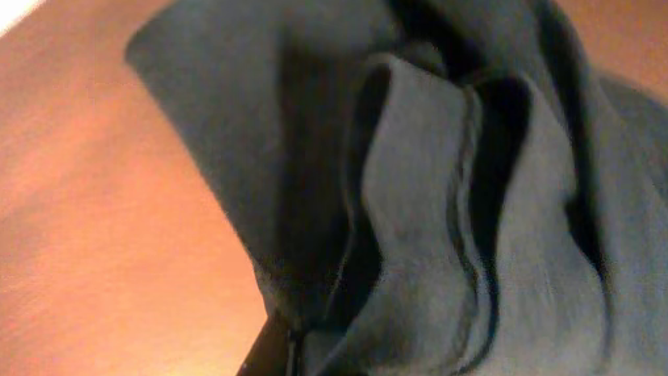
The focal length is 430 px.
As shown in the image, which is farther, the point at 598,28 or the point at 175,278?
the point at 175,278

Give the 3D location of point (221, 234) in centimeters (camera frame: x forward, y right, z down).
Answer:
(34.4, -9.2, 3.8)

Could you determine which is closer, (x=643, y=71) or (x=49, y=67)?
(x=643, y=71)

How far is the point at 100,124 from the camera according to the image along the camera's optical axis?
35.5 centimetres

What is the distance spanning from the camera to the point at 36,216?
364 mm

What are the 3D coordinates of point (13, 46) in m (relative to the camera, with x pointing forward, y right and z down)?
(0.363, -0.295, -0.130)

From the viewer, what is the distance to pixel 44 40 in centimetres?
35.9

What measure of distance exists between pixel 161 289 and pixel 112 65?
198 millimetres

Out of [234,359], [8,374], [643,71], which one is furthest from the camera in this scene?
[8,374]

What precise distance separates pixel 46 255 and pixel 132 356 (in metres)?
0.119

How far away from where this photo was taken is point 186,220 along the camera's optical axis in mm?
347

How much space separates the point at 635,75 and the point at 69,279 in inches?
18.58

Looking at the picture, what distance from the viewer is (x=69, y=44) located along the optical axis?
1.170 feet

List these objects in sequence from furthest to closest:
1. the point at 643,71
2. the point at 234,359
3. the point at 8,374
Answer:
the point at 8,374 > the point at 234,359 > the point at 643,71

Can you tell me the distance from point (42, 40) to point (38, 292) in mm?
228

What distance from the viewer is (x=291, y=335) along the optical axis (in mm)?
78

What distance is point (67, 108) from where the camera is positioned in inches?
14.09

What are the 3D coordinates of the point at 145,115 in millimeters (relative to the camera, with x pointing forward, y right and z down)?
(350, -161, -62)

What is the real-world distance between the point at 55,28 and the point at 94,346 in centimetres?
28.5

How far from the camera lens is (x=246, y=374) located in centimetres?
6.4

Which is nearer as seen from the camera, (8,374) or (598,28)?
(598,28)

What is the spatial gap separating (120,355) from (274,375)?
0.361 metres

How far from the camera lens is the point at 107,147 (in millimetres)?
354
